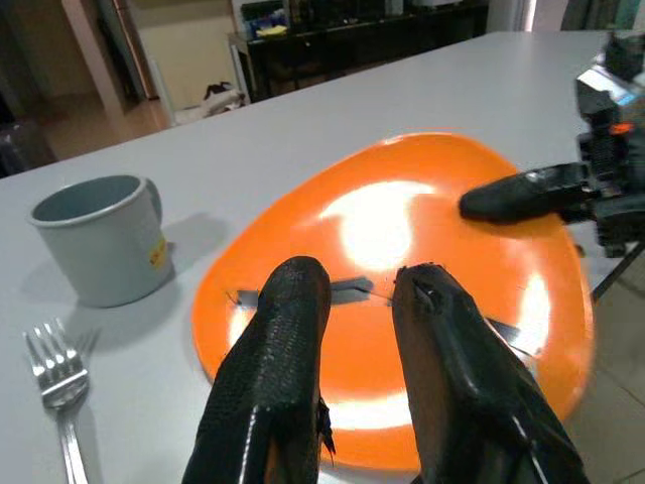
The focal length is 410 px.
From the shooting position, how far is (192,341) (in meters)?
0.275

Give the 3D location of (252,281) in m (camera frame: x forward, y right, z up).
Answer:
(0.298, -0.053, -0.028)

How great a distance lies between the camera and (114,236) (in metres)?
0.282

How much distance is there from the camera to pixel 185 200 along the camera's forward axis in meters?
0.459

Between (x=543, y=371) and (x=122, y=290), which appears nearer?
(x=543, y=371)

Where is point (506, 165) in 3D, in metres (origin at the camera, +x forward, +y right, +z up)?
(0.267, 0.119, 0.051)

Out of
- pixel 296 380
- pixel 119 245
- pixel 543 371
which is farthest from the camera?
pixel 119 245

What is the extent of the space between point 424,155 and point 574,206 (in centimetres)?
11.4

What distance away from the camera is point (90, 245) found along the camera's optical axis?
0.907ft

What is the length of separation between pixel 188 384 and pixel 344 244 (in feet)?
0.474

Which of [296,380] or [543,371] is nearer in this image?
[296,380]

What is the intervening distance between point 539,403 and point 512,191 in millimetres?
207

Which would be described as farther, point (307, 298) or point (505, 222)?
point (505, 222)

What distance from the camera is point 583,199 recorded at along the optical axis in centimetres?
22.4

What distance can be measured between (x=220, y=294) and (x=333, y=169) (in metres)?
0.137

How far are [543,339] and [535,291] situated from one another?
0.030m

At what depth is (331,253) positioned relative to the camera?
1.013 feet

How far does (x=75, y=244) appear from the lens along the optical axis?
0.893 ft

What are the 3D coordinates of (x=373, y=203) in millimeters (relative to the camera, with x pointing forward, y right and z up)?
(326, 38, 32)

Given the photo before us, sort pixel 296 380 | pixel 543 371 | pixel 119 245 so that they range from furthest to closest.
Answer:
pixel 119 245 → pixel 543 371 → pixel 296 380

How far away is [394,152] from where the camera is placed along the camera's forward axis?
1.063 feet

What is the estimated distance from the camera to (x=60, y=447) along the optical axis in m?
0.224

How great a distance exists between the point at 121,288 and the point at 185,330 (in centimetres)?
6.5
